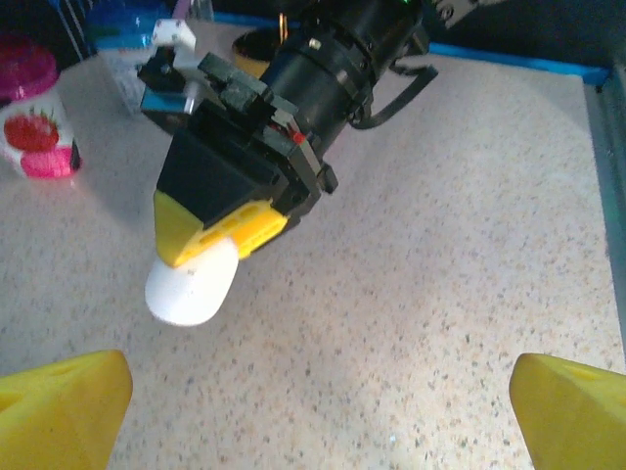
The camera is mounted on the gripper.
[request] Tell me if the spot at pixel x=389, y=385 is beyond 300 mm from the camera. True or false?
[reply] false
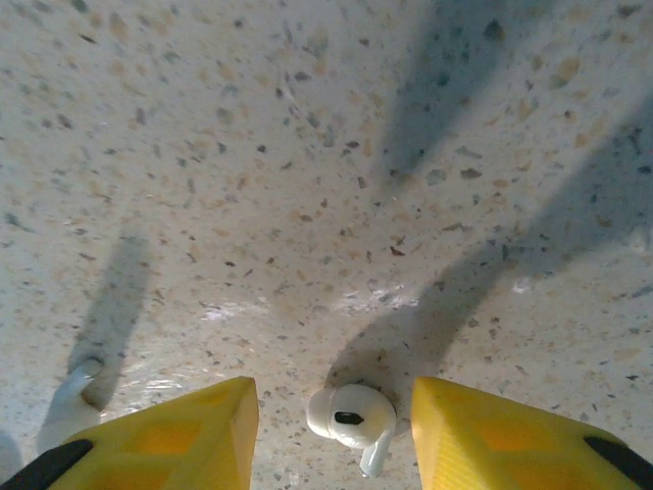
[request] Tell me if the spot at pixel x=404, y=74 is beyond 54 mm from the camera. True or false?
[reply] true
